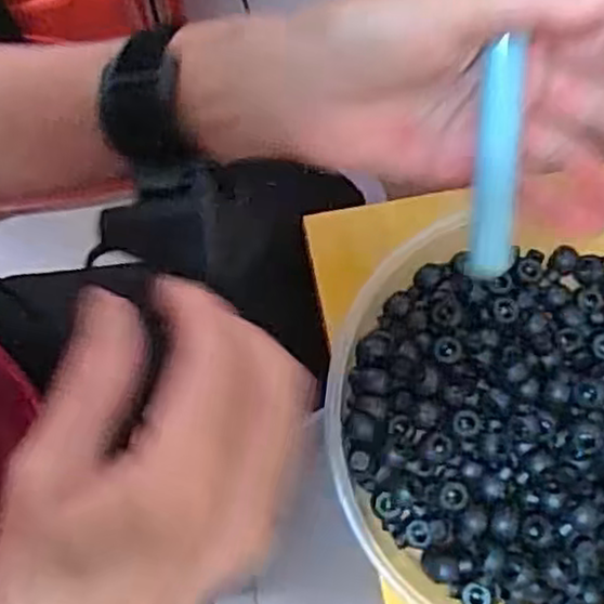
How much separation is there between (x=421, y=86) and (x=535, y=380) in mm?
207

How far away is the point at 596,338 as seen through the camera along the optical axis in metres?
0.425

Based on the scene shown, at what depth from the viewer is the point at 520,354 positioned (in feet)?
1.369

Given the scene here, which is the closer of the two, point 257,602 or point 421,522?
point 421,522

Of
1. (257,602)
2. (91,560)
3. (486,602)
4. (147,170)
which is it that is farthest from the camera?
(257,602)

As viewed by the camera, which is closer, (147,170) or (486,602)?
(147,170)

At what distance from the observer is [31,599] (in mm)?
210

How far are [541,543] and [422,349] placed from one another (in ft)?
0.371

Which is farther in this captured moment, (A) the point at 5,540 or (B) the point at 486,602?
(B) the point at 486,602

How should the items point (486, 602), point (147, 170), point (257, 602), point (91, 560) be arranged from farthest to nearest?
point (257, 602) > point (486, 602) > point (147, 170) > point (91, 560)

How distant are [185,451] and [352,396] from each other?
0.206 meters

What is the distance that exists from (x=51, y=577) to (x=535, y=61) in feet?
0.725

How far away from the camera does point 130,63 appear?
11.34 inches

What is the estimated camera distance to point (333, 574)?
0.858 m

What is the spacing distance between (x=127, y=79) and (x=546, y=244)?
0.845ft

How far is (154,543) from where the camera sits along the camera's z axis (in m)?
0.203

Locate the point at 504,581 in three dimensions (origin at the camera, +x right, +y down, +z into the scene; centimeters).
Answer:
(9.9, 13.7, 39.0)

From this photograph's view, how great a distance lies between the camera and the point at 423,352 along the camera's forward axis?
1.354 feet

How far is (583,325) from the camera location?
1.399 ft

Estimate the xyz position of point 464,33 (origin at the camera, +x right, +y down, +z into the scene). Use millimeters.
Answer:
(51, -85, 248)

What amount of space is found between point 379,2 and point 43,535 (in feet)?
0.611

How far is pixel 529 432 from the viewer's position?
16.24 inches

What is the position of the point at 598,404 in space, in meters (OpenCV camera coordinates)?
(0.152, 0.053, 0.411)
